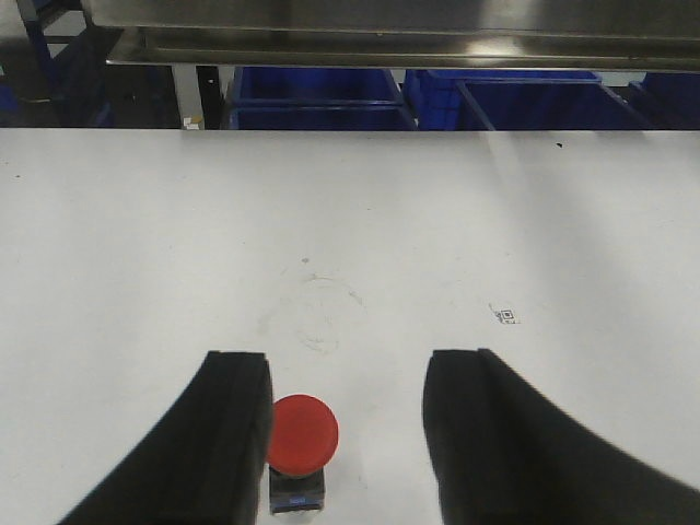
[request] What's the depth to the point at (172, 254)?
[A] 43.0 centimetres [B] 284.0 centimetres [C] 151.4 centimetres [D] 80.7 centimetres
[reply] A
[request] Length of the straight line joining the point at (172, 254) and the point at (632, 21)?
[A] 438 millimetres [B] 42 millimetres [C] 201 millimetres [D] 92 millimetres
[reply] A
